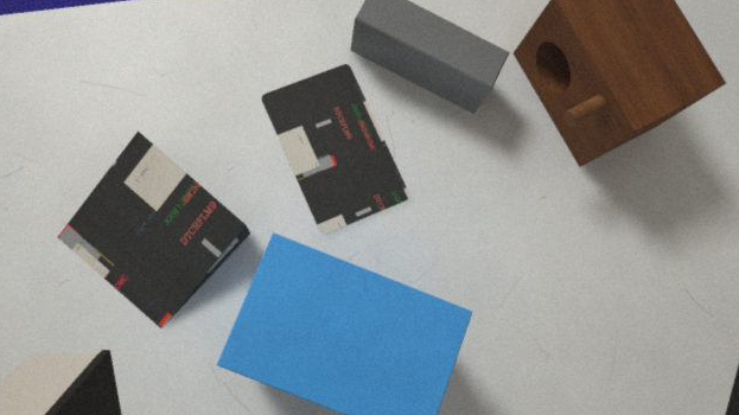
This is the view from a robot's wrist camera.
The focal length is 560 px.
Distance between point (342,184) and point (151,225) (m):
0.10
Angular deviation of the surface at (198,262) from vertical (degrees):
72
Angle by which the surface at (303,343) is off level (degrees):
0
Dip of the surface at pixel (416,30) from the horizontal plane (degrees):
0
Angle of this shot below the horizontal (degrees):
75
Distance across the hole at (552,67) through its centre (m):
0.03
